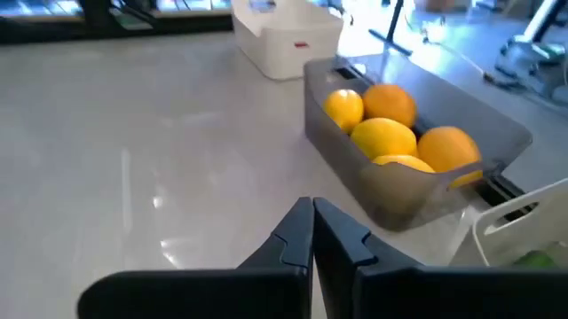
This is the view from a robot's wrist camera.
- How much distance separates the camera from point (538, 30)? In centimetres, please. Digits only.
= 317.5
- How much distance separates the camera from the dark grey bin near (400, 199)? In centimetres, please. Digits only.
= 23.3
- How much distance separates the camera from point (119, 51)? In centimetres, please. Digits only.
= 50.7
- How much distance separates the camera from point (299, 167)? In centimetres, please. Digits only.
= 31.2
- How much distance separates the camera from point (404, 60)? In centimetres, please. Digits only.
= 35.2
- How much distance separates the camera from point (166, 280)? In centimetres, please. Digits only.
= 3.4
